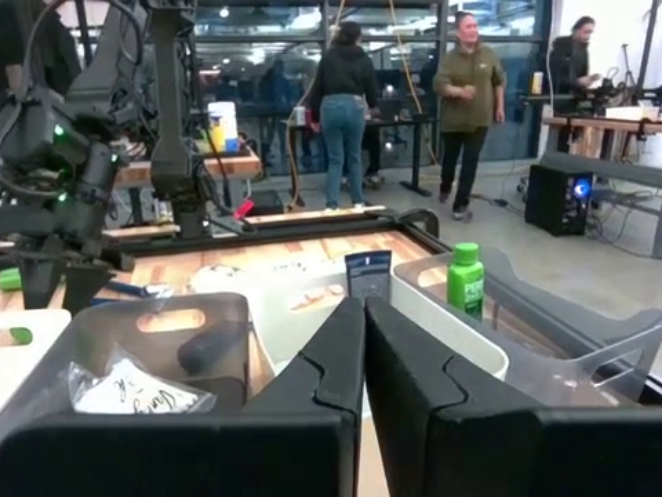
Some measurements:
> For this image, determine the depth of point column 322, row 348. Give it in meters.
0.078
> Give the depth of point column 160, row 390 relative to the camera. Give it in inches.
13.8
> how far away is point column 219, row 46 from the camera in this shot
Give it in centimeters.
445.0
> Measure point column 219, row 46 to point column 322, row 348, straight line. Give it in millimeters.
4948
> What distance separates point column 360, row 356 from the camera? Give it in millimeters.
78
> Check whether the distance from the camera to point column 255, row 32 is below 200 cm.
No.
